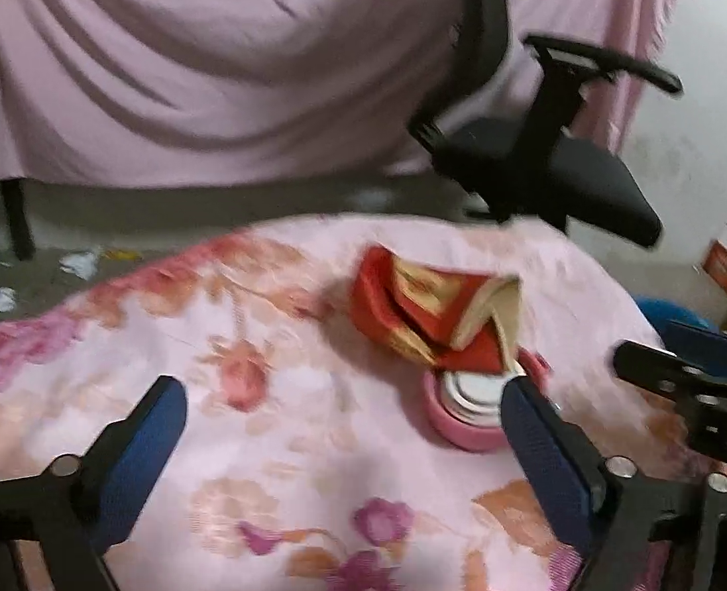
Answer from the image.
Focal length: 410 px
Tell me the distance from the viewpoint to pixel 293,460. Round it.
15 cm
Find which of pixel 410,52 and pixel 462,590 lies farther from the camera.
pixel 410,52
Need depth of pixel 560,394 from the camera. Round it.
21 cm
